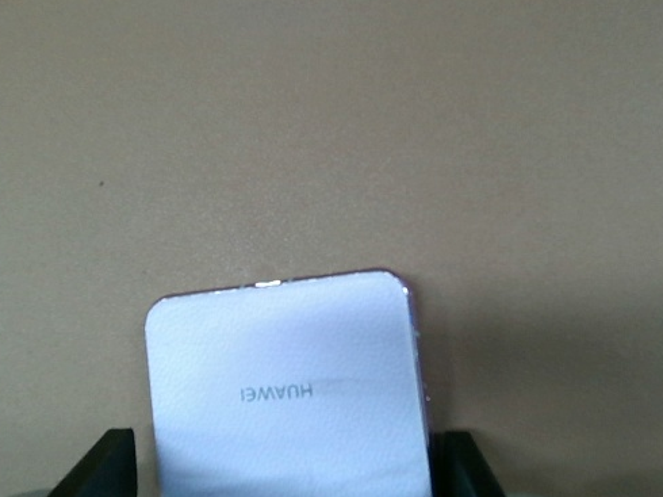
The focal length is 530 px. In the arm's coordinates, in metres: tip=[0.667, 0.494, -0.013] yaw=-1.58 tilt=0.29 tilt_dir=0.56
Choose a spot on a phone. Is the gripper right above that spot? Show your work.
Phone: at (288, 429)
Where the gripper would land: (295, 446)
Error right in the image ≈ 0.004 m
Error up in the image ≈ 0.009 m
Image right, in the arm's axes = (cos(yaw), sin(yaw)) = (cos(-1.58), sin(-1.58)) = (-0.009, -1.000)
Image up, in the arm's axes = (-sin(yaw), cos(yaw)) = (1.000, -0.009)
Move = error right * image right + error up * image up = 0.004 * (-0.009, -1.000) + 0.009 * (1.000, -0.009) = (0.009, -0.004) m
Goal = tip + move = (0.667, 0.494) + (0.009, -0.004) = (0.676, 0.490) m
Length of the move = sqrt(0.009^2 + (-0.004)^2) = 0.010 m
Lined up (within 0.02 m)? 0.010 < 0.02, so yes
